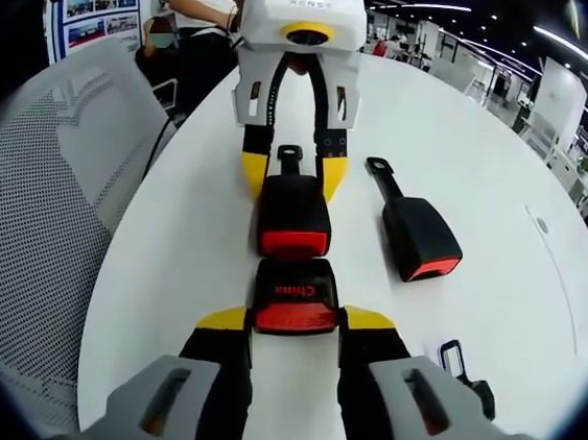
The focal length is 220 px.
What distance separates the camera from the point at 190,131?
0.966ft

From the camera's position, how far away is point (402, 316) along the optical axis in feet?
0.442

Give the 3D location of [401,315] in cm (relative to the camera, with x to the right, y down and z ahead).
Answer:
(7.7, 6.8, 13.5)

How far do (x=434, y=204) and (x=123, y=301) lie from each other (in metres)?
0.312

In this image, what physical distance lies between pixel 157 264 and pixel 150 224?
0.046 meters

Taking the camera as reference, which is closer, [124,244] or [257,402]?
[257,402]

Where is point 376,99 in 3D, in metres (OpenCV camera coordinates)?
(0.192, -0.275, 0.431)

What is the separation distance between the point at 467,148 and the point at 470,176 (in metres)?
0.123

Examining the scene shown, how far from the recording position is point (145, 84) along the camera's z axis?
241 millimetres

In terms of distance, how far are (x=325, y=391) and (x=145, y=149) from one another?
35.0cm

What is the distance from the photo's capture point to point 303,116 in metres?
0.335

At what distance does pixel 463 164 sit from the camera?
0.284 m

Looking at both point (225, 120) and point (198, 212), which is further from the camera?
point (225, 120)

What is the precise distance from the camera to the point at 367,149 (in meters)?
0.273

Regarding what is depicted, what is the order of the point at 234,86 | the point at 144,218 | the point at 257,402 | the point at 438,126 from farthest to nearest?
the point at 234,86, the point at 438,126, the point at 144,218, the point at 257,402

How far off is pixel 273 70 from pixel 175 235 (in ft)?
0.507

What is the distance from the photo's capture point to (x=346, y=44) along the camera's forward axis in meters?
0.111

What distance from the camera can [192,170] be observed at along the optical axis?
0.753 ft

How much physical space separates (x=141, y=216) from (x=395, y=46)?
5.661 meters

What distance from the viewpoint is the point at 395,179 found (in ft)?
0.769

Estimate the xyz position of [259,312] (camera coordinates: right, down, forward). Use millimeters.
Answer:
(-19, 51, 115)

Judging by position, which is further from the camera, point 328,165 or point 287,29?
point 328,165

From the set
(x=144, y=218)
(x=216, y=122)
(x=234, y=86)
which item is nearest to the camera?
(x=144, y=218)
